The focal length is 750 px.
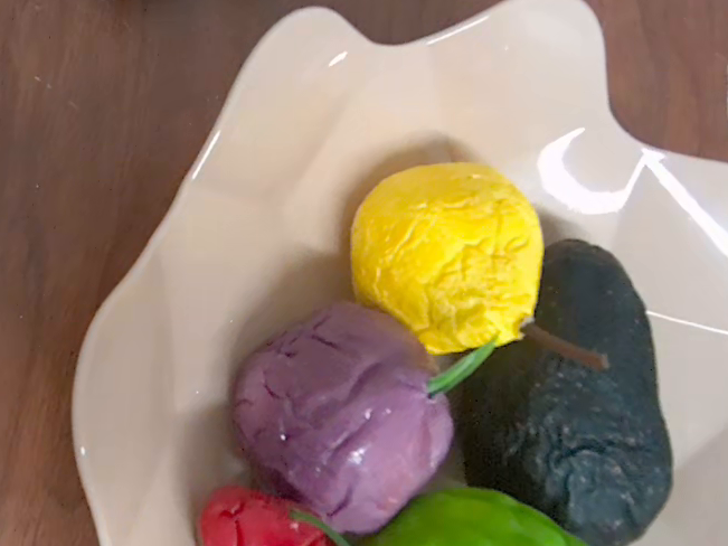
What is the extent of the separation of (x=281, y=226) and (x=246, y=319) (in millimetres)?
29

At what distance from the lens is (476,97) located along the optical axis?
25.4 cm

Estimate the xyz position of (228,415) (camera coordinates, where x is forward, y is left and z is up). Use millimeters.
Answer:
(221, 41, -40)

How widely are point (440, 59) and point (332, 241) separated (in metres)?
0.060

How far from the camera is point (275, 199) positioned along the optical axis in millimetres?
227

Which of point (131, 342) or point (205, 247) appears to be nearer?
point (131, 342)

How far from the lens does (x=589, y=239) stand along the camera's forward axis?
0.292m

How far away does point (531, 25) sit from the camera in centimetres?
24.7

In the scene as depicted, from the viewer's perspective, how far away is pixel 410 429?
0.670 feet

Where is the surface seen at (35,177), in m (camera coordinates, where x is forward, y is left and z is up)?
(0.214, 0.100, 0.027)

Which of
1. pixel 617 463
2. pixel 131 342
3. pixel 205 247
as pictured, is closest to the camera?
pixel 131 342

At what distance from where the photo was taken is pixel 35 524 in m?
0.199

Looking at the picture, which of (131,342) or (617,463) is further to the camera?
(617,463)

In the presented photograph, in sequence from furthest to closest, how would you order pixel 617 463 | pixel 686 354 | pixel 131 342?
pixel 686 354, pixel 617 463, pixel 131 342

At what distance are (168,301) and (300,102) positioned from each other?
63 millimetres

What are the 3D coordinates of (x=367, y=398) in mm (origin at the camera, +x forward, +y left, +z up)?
(199, 1, -30)

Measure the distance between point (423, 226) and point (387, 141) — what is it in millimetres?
38

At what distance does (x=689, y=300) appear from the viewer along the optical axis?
0.983 feet

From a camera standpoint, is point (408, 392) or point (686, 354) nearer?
point (408, 392)

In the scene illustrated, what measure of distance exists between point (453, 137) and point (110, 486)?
155 mm

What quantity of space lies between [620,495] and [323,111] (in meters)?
0.135

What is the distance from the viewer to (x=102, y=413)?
0.155 metres

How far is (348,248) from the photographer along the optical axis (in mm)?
255
